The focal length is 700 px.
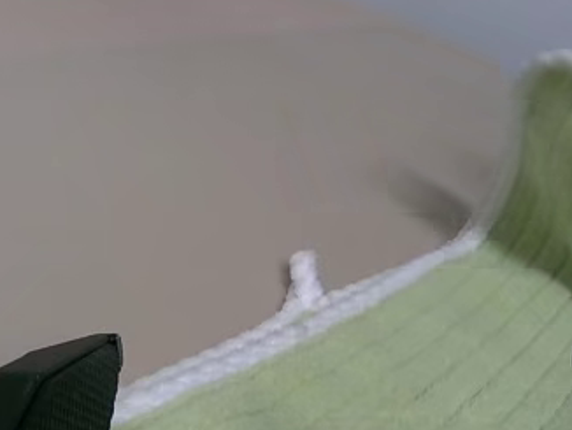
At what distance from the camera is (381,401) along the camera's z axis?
206mm

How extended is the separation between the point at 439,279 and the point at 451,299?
0.01 meters

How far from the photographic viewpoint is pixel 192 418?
0.18 m

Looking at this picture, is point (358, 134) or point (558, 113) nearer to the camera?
point (558, 113)

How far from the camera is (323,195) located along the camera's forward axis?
0.32 meters

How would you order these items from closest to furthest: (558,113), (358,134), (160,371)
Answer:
1. (160,371)
2. (558,113)
3. (358,134)

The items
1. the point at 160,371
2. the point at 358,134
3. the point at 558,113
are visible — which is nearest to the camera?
the point at 160,371

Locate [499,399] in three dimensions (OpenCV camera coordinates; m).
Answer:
(0.069, 0.060, 0.219)

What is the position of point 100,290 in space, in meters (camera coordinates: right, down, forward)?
(-0.060, 0.025, 0.223)

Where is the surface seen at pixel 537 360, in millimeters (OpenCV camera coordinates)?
(89, 52, 241)

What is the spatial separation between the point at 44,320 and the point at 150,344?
0.106ft

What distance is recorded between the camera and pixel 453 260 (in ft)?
0.95

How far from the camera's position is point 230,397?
0.19 m

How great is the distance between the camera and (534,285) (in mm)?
285

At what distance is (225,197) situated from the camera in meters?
0.29

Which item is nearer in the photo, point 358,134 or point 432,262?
point 432,262

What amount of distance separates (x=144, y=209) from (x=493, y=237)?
15.2 centimetres

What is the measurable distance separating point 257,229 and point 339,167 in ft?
0.27

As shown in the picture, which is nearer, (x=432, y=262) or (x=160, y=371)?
(x=160, y=371)

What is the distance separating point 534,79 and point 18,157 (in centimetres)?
20.9

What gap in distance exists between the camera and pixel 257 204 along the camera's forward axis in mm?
295

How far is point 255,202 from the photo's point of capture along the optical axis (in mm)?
296

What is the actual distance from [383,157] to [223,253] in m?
0.14
